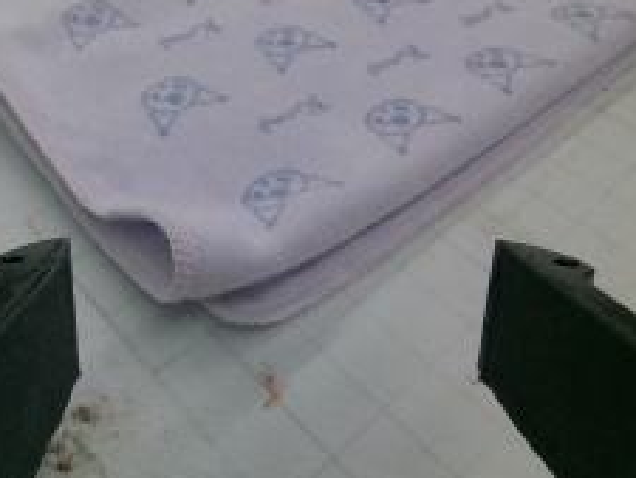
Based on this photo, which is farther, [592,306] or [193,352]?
[193,352]

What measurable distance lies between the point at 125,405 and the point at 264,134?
9.9 centimetres

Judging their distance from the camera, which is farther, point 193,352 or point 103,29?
point 103,29

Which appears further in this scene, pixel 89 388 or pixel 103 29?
pixel 103 29

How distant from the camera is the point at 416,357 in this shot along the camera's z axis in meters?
0.177

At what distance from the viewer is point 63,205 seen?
0.640ft

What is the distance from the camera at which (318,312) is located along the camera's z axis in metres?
0.182

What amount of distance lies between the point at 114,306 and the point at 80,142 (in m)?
0.059

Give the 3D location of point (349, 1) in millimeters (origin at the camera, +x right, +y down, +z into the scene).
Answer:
(12, -101, 267)

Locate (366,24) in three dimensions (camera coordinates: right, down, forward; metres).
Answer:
(0.018, -0.087, 0.256)

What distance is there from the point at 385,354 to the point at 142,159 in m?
0.096

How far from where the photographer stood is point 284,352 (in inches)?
6.77

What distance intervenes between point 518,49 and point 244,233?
0.147 metres

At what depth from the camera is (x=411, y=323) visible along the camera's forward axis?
184 millimetres

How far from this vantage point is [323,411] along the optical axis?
162mm

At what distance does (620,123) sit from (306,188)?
0.454 ft

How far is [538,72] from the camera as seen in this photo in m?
0.243

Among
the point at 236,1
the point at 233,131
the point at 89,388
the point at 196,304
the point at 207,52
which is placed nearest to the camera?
the point at 89,388

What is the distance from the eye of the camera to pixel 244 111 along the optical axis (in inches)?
8.32

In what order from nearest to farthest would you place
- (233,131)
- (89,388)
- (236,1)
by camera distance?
(89,388) < (233,131) < (236,1)

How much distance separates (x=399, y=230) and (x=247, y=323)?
0.062 metres

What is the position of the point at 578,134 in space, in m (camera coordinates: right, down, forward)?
(0.096, -0.039, 0.248)

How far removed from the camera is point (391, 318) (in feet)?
0.603
